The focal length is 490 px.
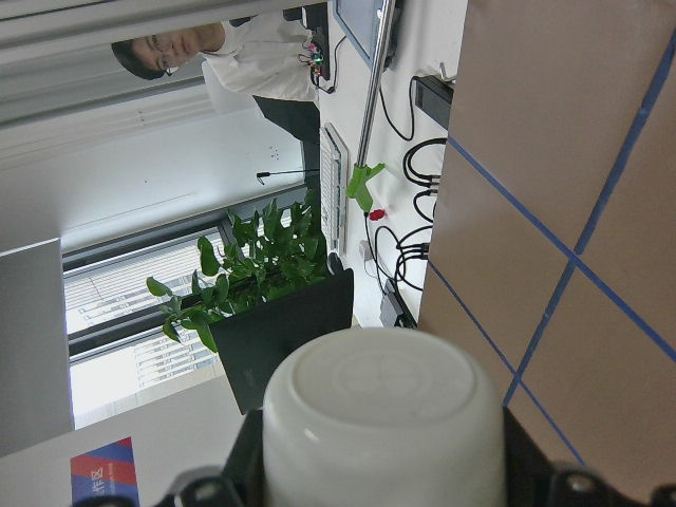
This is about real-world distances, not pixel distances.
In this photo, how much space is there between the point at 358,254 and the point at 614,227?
0.99 metres

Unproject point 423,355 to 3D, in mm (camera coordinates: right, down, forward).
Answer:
(23, 28, 137)

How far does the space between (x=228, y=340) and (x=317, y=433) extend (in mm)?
930

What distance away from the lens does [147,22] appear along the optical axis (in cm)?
38.3

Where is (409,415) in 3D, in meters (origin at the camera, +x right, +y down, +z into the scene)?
(0.016, 0.038, 0.115)

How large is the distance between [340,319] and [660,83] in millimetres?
865

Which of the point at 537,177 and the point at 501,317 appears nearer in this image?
the point at 537,177

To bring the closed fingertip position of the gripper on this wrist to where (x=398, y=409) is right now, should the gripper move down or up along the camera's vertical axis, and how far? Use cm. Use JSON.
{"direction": "up", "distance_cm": 2.1}

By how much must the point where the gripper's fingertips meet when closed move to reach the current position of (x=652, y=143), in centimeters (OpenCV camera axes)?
(22.9, -14.3, 21.7)

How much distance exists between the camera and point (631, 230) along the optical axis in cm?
42.0

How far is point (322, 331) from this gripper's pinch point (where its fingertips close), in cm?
98.7

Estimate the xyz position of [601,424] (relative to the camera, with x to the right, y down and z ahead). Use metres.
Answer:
(0.287, 0.188, 0.538)

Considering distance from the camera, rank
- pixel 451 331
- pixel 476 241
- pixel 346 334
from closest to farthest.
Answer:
1. pixel 346 334
2. pixel 476 241
3. pixel 451 331

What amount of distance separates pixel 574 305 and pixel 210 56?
1.32 m

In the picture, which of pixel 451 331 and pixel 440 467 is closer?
pixel 440 467

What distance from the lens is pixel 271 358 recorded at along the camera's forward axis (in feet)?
3.71

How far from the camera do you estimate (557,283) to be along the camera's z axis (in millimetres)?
534

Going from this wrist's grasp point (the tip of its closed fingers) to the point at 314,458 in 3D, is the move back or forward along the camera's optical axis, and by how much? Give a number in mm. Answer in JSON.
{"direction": "back", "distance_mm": 51}

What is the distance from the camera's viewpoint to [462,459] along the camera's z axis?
11.1 cm

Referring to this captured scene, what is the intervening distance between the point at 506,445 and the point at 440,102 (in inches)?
25.89

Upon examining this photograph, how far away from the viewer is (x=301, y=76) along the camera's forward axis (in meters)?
1.51

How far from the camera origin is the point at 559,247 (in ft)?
1.68

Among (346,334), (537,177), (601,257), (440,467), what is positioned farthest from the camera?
(537,177)

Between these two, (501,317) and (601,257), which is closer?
(601,257)

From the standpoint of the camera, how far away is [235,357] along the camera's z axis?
1060 millimetres

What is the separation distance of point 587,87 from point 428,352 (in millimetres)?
374

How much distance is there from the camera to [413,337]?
0.14 meters
